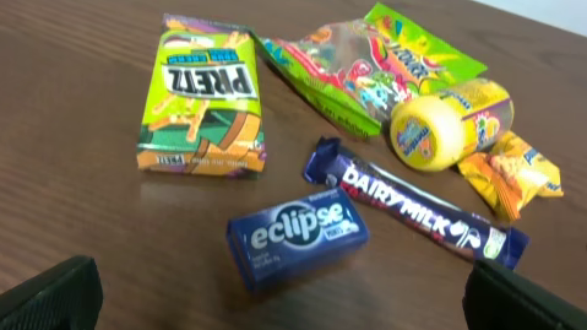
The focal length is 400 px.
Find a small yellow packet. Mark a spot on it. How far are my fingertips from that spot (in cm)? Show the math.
Where the fingertips would meet: at (276, 278), depth ≈ 9.5 cm
Small yellow packet: at (512, 174), depth ≈ 27.6 cm
Forward = object depth - fingertip depth = 27.6 - 9.5 = 18.1 cm
Right of the fingertips ≈ 16.3 cm
Down from the fingertips ≈ -0.8 cm
Straight-line distance = √(forward² + right² + down²) = √(18.1² + 16.3² + (-0.8)²) = 24.4 cm
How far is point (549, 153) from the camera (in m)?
0.360
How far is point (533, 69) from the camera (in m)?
0.462
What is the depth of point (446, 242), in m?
0.257
